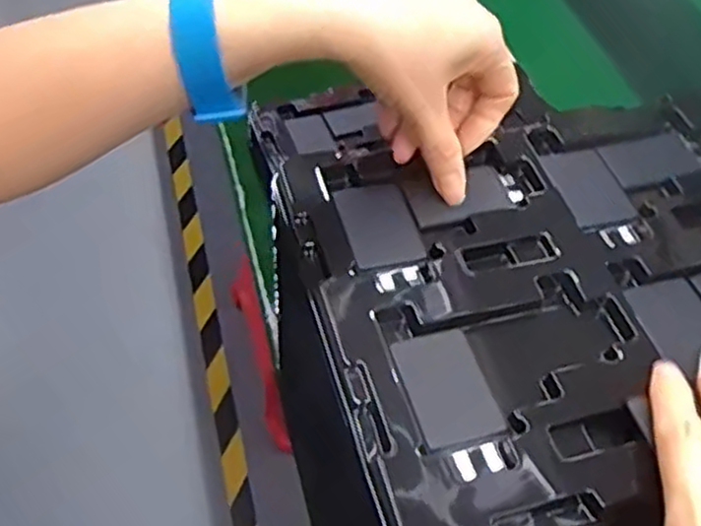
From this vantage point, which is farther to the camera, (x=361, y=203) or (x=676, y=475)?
(x=361, y=203)

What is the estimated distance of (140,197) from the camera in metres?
1.337

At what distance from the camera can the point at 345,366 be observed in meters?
0.317

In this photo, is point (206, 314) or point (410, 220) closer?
point (410, 220)

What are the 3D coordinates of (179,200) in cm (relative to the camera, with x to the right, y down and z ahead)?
(-39.3, -14.4, 168.7)

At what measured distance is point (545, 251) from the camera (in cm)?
36.5

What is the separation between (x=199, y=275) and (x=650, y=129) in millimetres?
1249

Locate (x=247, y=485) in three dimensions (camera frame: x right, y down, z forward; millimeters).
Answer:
(-181, 391, 1293)

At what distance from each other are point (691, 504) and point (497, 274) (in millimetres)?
135

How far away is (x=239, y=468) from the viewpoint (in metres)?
1.295

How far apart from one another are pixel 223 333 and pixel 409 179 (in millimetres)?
1119

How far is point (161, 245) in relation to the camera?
1.363 meters

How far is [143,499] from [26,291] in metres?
0.323

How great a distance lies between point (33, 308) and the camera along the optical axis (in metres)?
0.875

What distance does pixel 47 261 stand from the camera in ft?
2.883

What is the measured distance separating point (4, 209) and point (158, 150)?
0.844 metres

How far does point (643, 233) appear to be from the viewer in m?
0.381

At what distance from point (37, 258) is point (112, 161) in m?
0.426

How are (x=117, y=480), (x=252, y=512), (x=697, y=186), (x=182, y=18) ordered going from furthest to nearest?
(x=252, y=512) → (x=117, y=480) → (x=697, y=186) → (x=182, y=18)

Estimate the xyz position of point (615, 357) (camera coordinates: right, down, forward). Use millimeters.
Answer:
(118, 42, 326)

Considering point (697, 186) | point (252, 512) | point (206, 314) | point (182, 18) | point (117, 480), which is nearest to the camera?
point (182, 18)

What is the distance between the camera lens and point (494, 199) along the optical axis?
389mm
